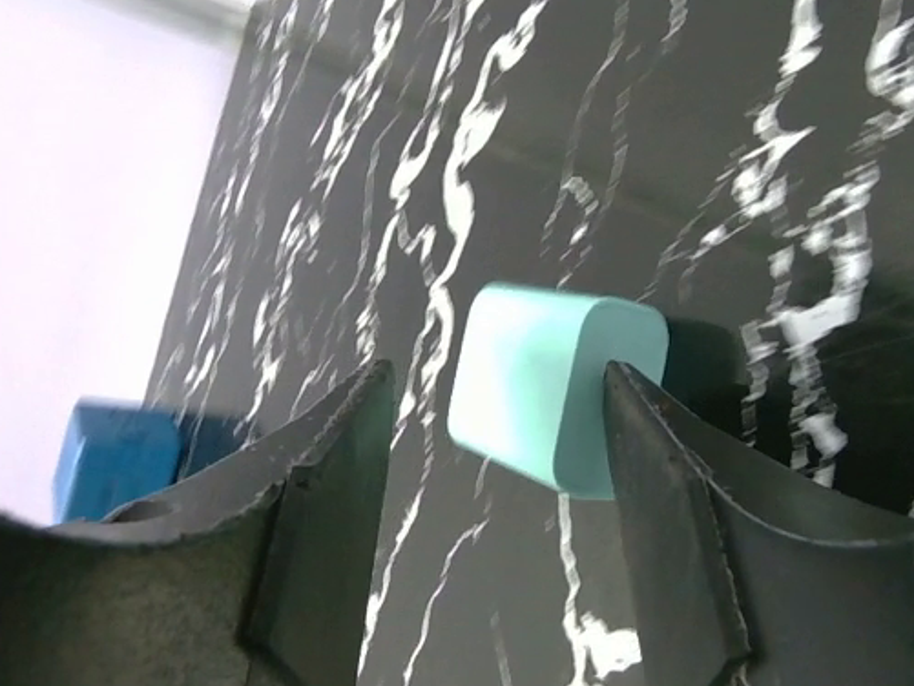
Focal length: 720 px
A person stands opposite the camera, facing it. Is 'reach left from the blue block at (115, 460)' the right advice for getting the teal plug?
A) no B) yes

B

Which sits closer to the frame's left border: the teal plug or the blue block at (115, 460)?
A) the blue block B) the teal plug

A

